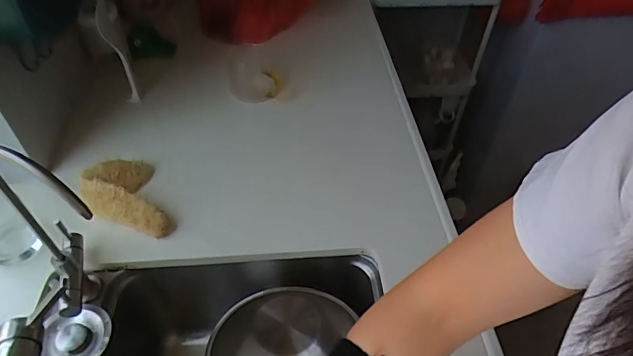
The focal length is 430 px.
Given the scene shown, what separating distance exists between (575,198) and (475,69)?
46.33 inches

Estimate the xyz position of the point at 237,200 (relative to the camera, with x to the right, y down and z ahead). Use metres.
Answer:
(-0.193, 0.055, 1.059)

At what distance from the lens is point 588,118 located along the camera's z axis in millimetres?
1513

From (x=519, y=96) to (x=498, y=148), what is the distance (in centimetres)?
22.6

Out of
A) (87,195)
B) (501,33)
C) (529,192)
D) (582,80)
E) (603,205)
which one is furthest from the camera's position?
(582,80)

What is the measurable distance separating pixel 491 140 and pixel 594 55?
39.7 centimetres

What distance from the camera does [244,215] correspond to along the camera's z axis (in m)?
1.093

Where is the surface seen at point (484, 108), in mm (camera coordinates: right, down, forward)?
(564, -233, 1454)

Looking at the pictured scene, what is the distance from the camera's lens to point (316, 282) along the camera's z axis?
62.3 cm

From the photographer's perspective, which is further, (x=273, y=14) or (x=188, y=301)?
(x=273, y=14)

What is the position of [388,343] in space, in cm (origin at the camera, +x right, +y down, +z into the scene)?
(5.8, 13.3, 34.9)

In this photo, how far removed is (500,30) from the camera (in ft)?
4.087

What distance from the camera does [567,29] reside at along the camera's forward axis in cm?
120.7

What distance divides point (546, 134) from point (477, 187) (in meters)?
0.306

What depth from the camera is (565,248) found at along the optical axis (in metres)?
0.253

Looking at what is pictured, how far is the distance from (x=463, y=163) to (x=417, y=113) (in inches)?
12.18

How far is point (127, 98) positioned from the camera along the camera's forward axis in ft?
2.558

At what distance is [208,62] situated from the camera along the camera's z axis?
0.842m

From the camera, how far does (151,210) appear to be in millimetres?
583

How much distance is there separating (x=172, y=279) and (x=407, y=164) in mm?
672

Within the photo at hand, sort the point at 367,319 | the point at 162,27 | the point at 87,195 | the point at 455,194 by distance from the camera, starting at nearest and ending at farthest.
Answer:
the point at 367,319
the point at 87,195
the point at 162,27
the point at 455,194

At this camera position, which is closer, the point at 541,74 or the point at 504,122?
the point at 541,74
